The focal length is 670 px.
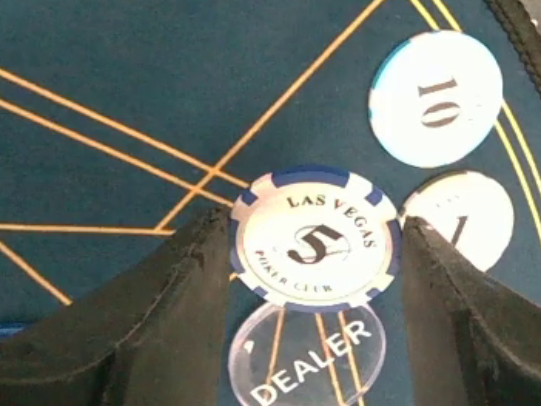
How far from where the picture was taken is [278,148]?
0.606 ft

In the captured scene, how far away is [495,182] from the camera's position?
20.1 cm

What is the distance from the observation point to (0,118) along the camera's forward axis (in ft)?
0.549

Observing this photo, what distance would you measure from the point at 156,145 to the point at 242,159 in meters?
0.024

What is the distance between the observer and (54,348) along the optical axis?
0.260 feet

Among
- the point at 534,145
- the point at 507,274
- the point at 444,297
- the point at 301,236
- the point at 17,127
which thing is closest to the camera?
the point at 444,297

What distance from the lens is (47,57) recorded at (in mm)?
162

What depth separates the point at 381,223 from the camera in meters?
0.144

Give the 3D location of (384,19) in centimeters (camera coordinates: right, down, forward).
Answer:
(3.1, -4.9, 17.4)

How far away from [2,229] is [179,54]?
65 millimetres

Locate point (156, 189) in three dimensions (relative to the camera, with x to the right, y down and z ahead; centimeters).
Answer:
(-3.0, -0.4, 18.3)

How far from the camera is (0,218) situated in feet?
0.586

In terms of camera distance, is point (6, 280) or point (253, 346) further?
point (253, 346)

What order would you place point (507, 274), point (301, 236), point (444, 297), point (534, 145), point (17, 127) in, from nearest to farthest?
point (444, 297)
point (301, 236)
point (17, 127)
point (534, 145)
point (507, 274)

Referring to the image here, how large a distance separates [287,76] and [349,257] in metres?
0.054

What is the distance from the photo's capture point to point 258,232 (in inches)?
5.86

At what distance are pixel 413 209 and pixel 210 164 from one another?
62 mm

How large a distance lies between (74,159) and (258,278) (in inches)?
2.30

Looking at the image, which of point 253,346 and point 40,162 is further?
point 253,346

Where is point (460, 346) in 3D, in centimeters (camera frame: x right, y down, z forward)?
(2.2, 1.6, 7.6)

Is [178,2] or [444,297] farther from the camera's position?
[178,2]

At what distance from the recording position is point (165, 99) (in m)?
0.173

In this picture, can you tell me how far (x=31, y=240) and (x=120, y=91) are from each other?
0.155 ft
